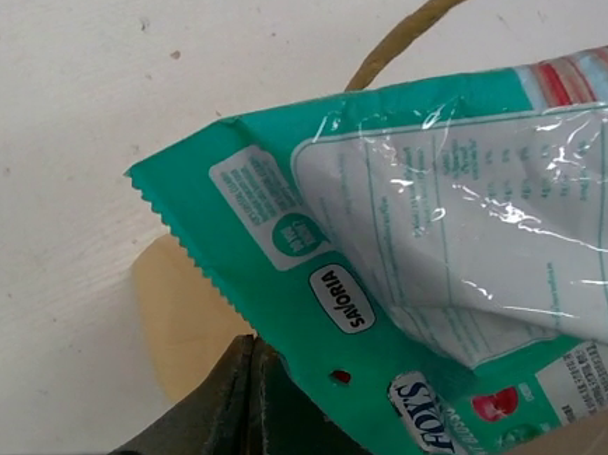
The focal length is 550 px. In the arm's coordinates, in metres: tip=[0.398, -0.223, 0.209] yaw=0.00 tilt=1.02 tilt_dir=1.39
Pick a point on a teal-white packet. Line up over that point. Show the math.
Teal-white packet: at (460, 233)
Spot straight below the gripper: (177, 334)
Gap right in the image ≈ 0.020 m
Gap up in the image ≈ 0.019 m
Image right, in the arm's axes = (cos(yaw), sin(yaw)) = (cos(0.00), sin(0.00)) = (1.000, 0.000)
Image up, in the arm's axes = (-sin(yaw), cos(yaw)) = (0.000, 1.000)
Move = gap right × image right + gap up × image up = 0.020 × (1.000, 0.000) + 0.019 × (0.000, 1.000) = (0.020, 0.019) m
Target = tip + move = (0.398, -0.223) + (0.020, 0.019) = (0.418, -0.204) m
Distance to move = √(0.020² + 0.019²) = 0.028 m
Lined up already (within 0.02 m)? 0.028 ≥ 0.02, so no
